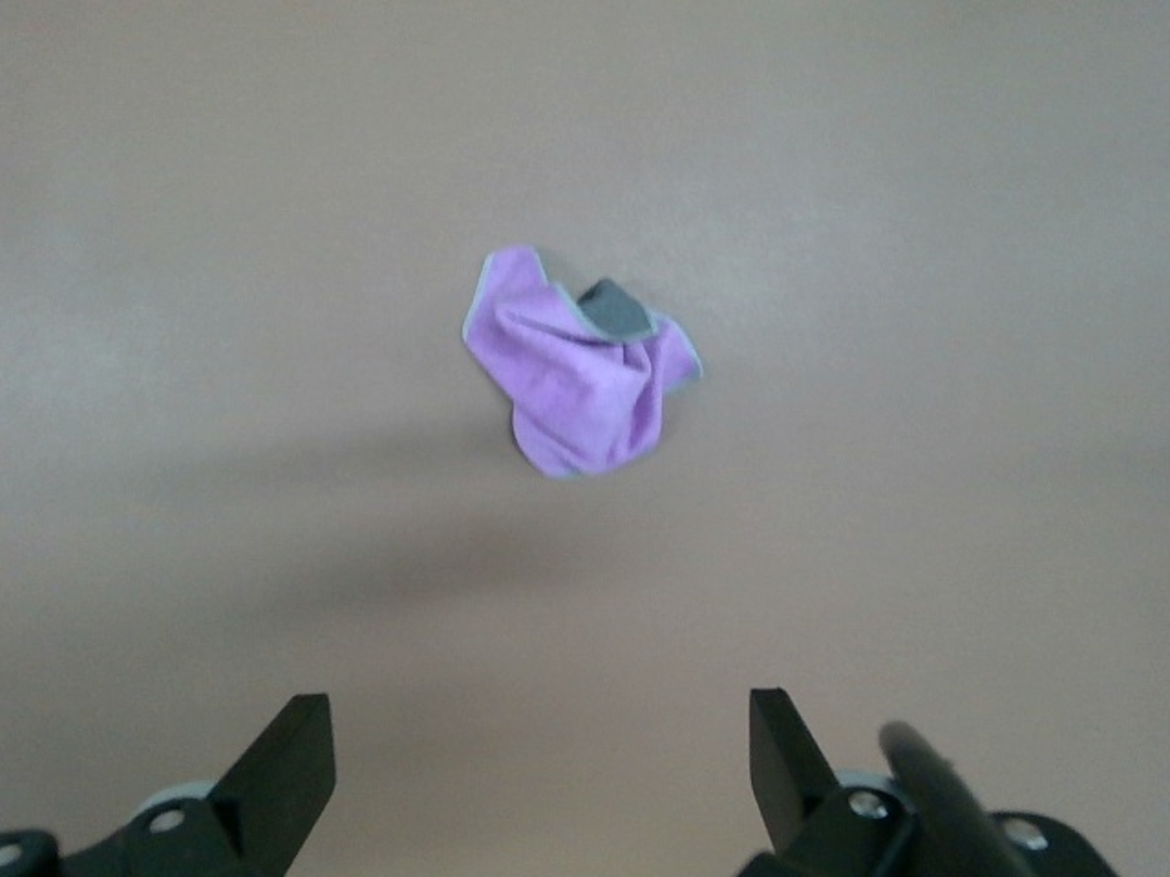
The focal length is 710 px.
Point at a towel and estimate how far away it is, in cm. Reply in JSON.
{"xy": [587, 366], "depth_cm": 47.3}
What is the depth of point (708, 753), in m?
0.57
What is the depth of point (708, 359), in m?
0.53
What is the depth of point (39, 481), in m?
0.53
